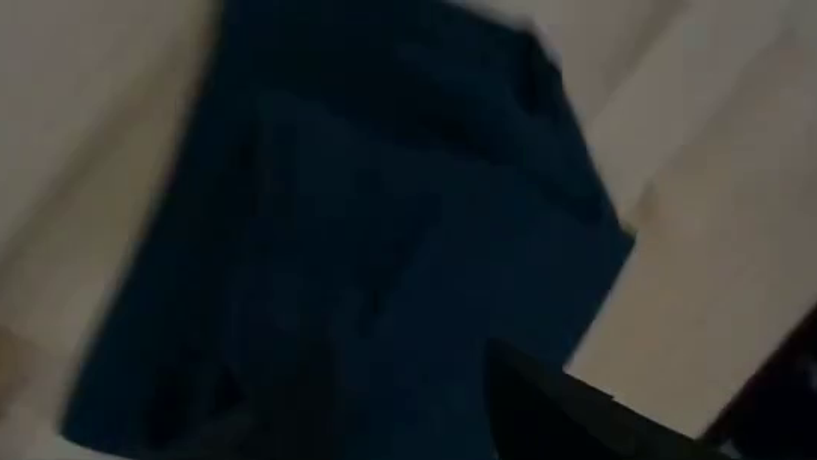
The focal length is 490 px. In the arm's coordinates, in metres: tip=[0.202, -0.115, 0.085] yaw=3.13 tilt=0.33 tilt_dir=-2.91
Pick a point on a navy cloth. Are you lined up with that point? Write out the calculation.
Navy cloth: pixel (370, 211)
Spot straight below the gripper: (327, 266)
Gap right in the picture ≈ 0.018 m
Gap up in the picture ≈ 0.021 m
Picture right, in the arm's axes = (cos(yaw), sin(yaw)) = (cos(3.13), sin(3.13)) = (-1.000, 0.012)
Picture up, in the arm's axes = (-sin(yaw), cos(yaw)) = (-0.012, -1.000)
Move = gap right · picture right + gap up · picture up = 0.018 · (-1.000, 0.012) + 0.021 · (-0.012, -1.000) = (-0.018, -0.021) m
Goal = tip + move = (0.202, -0.115) + (-0.018, -0.021) = (0.184, -0.136) m
Length of the move = √((-0.018)² + (-0.021)²) = 0.028 m
Lined up (within 0.02 m)? 0.028 ≥ 0.02, so no
